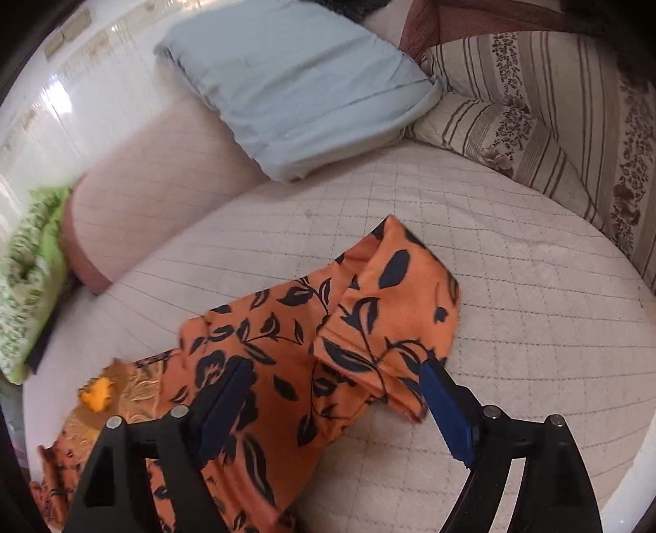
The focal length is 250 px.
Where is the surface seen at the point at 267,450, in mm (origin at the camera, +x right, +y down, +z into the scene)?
(-41, 122, 132)

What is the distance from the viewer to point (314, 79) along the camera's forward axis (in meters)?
0.307

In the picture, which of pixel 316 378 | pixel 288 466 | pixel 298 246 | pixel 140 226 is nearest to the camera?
pixel 288 466

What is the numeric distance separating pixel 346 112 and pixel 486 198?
243 millimetres

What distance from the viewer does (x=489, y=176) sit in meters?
0.344

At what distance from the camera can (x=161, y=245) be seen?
0.441 m

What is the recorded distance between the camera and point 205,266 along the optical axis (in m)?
0.355

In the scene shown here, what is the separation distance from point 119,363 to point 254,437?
26.6cm

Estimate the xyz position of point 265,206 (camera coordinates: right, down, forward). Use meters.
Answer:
(-0.107, -0.104, 0.417)

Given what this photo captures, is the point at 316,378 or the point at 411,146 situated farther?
the point at 411,146

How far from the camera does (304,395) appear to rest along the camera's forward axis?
0.579 feet

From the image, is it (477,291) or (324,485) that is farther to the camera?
(477,291)

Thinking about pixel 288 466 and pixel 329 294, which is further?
pixel 329 294

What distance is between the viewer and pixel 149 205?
0.393 metres

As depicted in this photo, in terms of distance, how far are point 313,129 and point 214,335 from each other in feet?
0.952

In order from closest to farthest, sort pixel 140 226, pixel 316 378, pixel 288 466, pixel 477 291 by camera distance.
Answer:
1. pixel 288 466
2. pixel 316 378
3. pixel 477 291
4. pixel 140 226

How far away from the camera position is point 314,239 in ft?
1.106

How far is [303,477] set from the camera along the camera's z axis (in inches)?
5.51

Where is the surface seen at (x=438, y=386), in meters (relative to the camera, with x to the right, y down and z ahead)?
(0.045, 0.048, 0.086)

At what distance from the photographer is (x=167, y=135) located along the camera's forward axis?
1.190ft

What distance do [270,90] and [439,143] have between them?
0.306 m

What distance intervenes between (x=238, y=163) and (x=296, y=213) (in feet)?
0.591

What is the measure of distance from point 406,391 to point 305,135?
1.082ft
